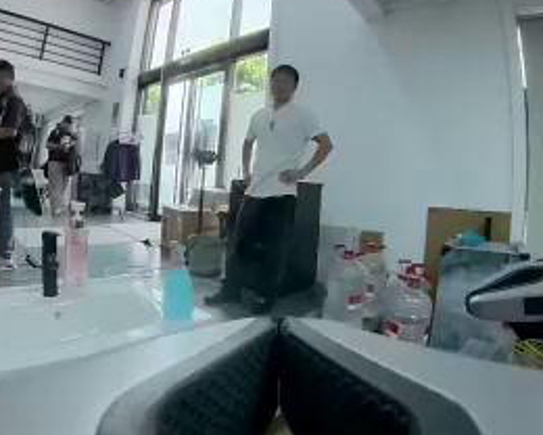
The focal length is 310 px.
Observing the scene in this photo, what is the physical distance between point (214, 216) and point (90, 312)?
2722mm

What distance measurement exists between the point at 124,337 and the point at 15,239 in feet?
11.253

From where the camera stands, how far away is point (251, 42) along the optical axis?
12.734 ft

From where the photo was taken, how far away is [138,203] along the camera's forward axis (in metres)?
5.931

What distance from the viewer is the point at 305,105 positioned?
3.076 metres

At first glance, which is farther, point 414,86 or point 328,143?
point 414,86

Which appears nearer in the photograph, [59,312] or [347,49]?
[59,312]

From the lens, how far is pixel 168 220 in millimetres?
3576

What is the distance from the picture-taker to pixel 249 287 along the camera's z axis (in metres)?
2.293

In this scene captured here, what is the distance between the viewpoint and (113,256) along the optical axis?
3100mm

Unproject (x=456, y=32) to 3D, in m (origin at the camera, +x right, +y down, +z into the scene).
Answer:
(1.572, -1.511, 2.140)

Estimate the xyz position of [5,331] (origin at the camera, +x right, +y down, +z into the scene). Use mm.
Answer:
(-599, 280, 595)

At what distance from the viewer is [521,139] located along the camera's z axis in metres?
1.946

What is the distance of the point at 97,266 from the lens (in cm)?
267.8

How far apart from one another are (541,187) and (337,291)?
176.8 cm

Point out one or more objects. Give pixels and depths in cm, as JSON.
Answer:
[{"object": "spray bottle", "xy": [178, 291], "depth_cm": 80.0}]

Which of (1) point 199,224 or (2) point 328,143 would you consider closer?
(2) point 328,143

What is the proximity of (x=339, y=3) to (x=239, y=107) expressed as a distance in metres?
1.964
